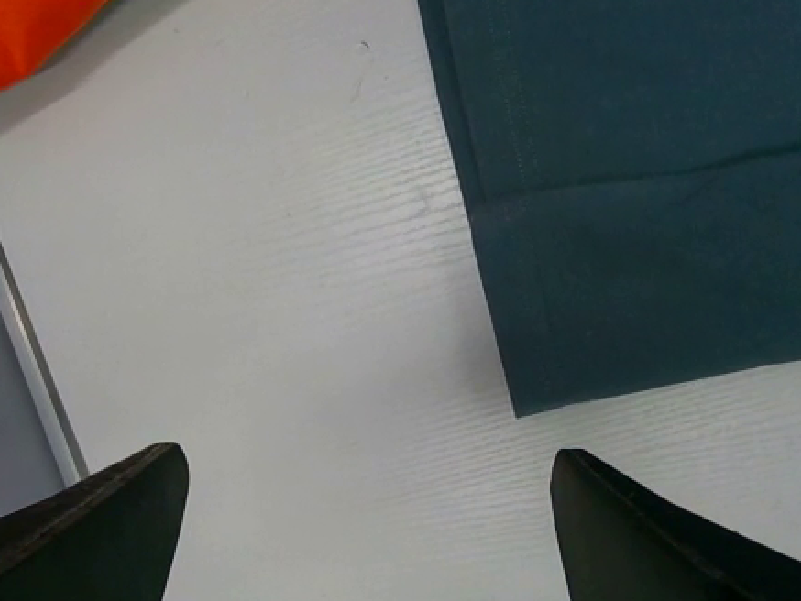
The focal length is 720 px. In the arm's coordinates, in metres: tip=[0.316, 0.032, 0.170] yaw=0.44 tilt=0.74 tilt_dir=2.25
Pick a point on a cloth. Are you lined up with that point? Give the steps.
Cloth: at (717, 131)
Where the gripper would land if lowered vertically: (460, 361)
Error right in the picture ≈ 0.093 m
Error up in the picture ≈ 0.089 m
Picture right, in the arm's axes = (cos(yaw), sin(yaw)) = (cos(0.44), sin(0.44)) = (0.905, 0.426)
Picture up, in the arm's axes = (-sin(yaw), cos(yaw)) = (-0.426, 0.905)
Move = error right × picture right + error up × picture up = 0.093 × (0.905, 0.426) + 0.089 × (-0.426, 0.905) = (0.046, 0.120) m
Goal = tip + move = (0.316, 0.032) + (0.046, 0.120) = (0.362, 0.152) m
Length of the move = √(0.046² + 0.120²) = 0.129 m
Lined up (within 0.02 m)? 0.129 ≥ 0.02, so no
